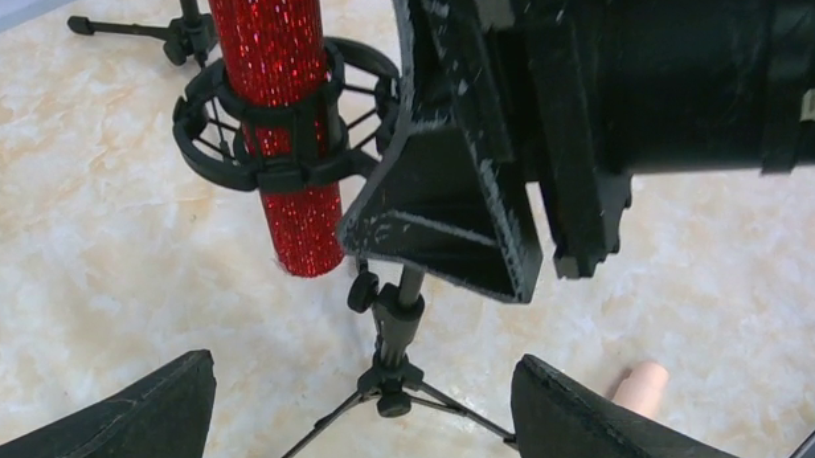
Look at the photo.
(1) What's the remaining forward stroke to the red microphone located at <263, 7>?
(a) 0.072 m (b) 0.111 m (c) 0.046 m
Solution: (b)
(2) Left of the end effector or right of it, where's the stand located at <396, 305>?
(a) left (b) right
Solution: (b)
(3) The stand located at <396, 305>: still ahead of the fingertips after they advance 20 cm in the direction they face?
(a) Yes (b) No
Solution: (b)
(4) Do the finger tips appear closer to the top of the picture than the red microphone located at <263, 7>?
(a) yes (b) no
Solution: (b)
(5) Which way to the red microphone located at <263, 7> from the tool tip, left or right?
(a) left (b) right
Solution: (a)
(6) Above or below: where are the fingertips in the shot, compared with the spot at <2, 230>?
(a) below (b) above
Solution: (a)
